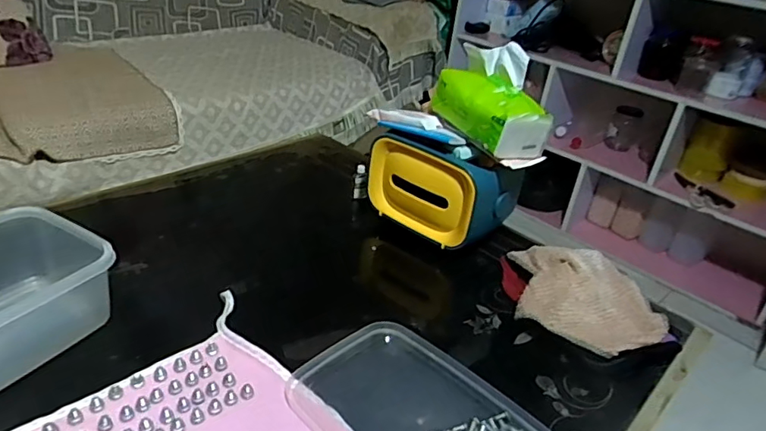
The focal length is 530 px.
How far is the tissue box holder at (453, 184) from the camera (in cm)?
79.5
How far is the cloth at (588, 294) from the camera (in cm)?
68.1
